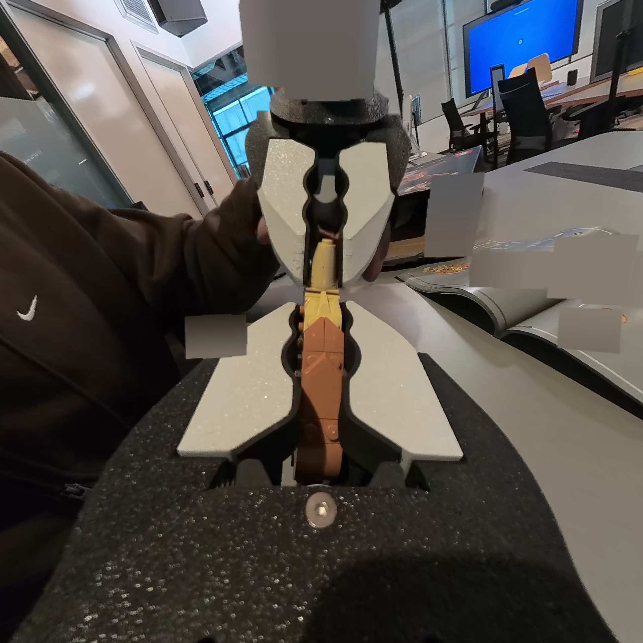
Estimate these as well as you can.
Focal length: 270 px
Let me know the depth of point <562, 567>. Measure in cm. 4.7 cm
What's the distance between the brown lego model @ <322, 379> and point <275, 112>, in cm? 15.7 cm
What distance is the brown lego model @ <322, 379> from the camera at, in cm? 9.8 cm
Find the distance between point <638, 518> and the camera. Measure in cm. 11.6 cm
Which object has the greater depth, point <54, 557> or point <391, 377>? point <54, 557>
